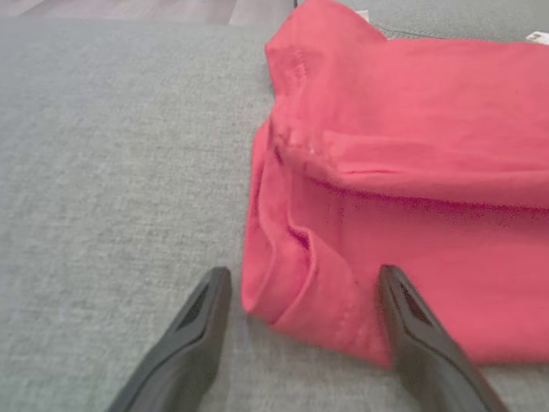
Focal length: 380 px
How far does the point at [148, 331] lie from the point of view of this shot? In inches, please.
3.5 in
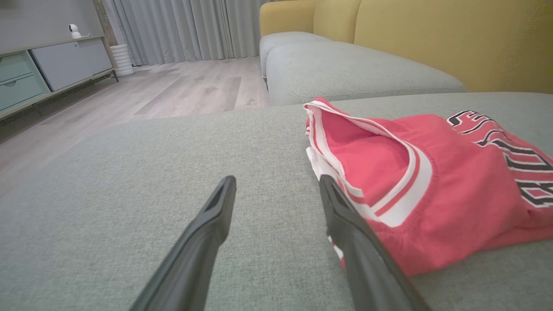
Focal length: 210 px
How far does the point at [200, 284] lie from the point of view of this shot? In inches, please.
2.5 in
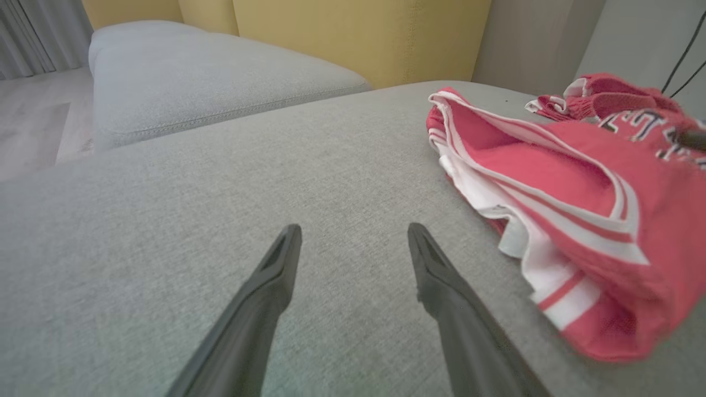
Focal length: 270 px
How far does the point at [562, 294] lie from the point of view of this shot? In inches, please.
4.6 in
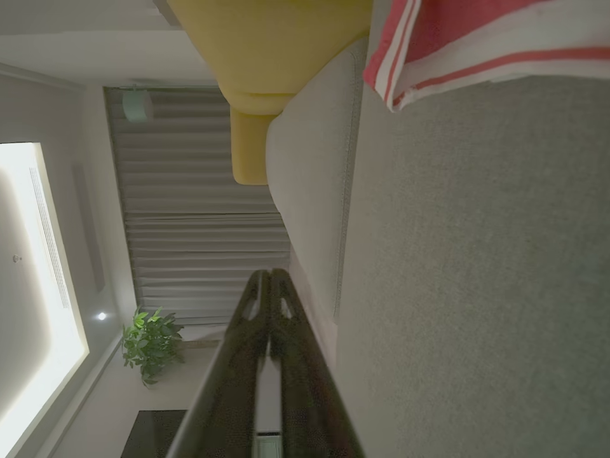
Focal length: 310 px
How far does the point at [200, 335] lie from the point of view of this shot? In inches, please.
147.0 in
